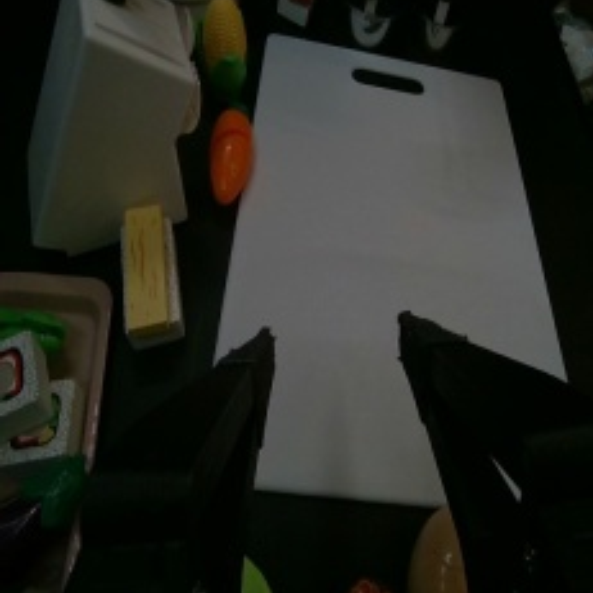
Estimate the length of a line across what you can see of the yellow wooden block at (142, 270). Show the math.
Actual span: about 2.8 cm
Edges: (124, 270), (165, 270)
Span in pixels = 165 - 124 = 41 px
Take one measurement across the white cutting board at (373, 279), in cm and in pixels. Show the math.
Actual span: about 28.1 cm
Edges: (231, 255), (550, 309)
Span in pixels = sqrt((550 - 231)^2 + (309 - 255)^2) = 324 px
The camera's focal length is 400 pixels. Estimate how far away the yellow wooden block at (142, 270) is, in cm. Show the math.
Depth = focal length * actual span / span in pixels = 400 * 2.8 / 41 = 27.3 cm
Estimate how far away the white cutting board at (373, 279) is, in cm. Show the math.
Depth = focal length * actual span / span in pixels = 400 * 28.1 / 324 = 34.7 cm
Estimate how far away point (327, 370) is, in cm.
30.4
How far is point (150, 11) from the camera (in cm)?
26.6
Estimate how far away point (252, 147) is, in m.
0.362
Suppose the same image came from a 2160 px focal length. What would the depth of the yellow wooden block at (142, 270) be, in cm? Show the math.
Depth = focal length * actual span / span in pixels = 2160 * 2.8 / 41 = 147.5 cm
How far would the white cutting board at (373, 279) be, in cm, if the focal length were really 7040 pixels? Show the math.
Depth = focal length * actual span / span in pixels = 7040 * 28.1 / 324 = 610.6 cm
